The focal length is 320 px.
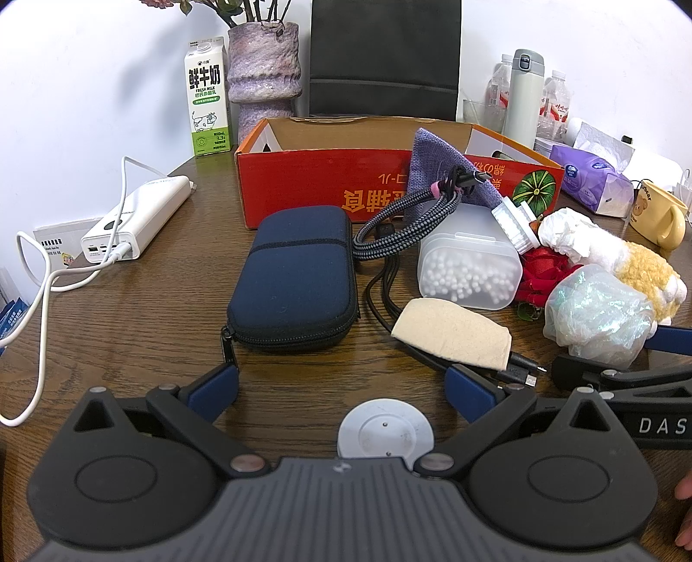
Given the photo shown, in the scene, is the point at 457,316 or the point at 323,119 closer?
the point at 457,316

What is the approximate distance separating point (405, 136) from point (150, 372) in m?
0.45

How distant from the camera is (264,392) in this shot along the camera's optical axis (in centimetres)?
14.9

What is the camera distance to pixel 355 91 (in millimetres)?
464

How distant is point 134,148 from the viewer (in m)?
0.60

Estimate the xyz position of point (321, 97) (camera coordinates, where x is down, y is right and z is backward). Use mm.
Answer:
(-319, -36, -470)

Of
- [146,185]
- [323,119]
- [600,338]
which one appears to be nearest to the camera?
[600,338]

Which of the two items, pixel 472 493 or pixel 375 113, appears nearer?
pixel 472 493

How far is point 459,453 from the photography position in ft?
0.20

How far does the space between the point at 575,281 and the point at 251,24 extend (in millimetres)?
545

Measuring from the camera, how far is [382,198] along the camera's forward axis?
274 mm

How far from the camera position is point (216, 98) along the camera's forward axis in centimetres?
47.1

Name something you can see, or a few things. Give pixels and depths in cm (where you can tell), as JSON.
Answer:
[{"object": "beige cloth", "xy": [454, 335], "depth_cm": 15.8}, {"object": "white power bank", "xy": [139, 221], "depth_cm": 24.2}, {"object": "milk carton", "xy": [206, 97], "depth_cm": 46.5}, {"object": "red cardboard box", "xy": [389, 182], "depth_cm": 26.5}, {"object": "braided cable", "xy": [402, 225]}, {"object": "cotton-swab box", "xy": [469, 268], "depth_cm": 18.3}]

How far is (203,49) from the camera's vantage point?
0.41 m

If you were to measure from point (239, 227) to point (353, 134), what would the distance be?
0.831 feet

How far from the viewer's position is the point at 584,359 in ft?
0.41

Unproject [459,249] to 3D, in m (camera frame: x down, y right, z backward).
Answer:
(-0.024, 0.069, -0.181)

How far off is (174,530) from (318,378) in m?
0.12
